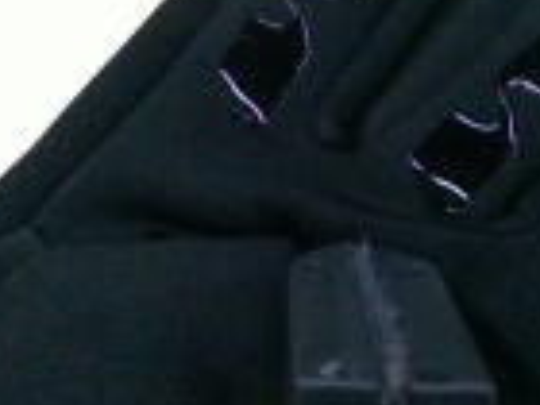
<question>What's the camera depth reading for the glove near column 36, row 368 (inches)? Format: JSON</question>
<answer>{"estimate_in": 3.8}</answer>
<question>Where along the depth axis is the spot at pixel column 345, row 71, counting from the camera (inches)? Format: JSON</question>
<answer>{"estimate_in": 4.6}</answer>
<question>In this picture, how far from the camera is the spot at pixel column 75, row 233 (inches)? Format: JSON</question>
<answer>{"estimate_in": 4.4}</answer>
